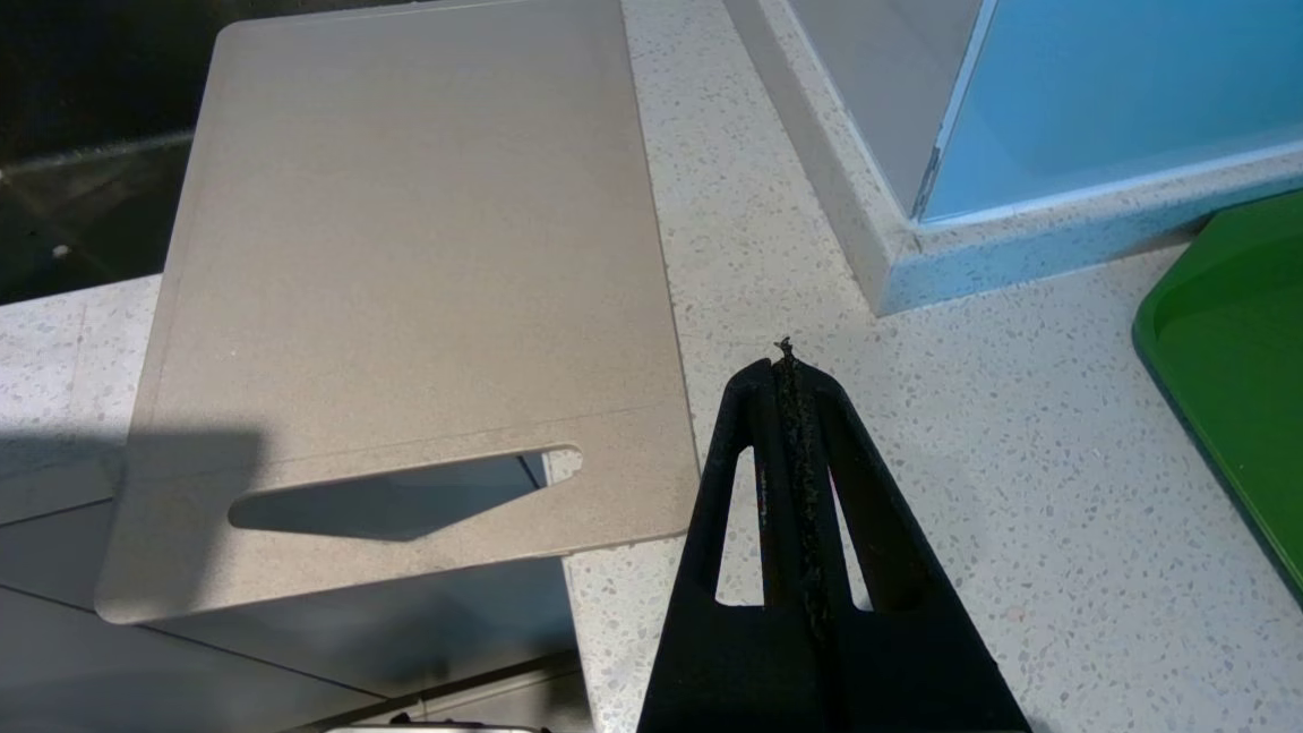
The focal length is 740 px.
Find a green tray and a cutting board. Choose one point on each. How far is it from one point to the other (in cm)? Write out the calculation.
Green tray: pixel (1285, 315), depth ≈ 37.4 cm
Cutting board: pixel (416, 321), depth ≈ 34.8 cm
Difference across the image ≈ 43.4 cm
Depth difference = 37.4 - 34.8 = 2.6 cm
Straight-line distance = √(difference across the image² + depth difference²) = √(43.4² + 2.6²) = 43.5 cm
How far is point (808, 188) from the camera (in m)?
0.390
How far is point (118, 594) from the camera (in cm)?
28.4
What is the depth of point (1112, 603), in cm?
28.7
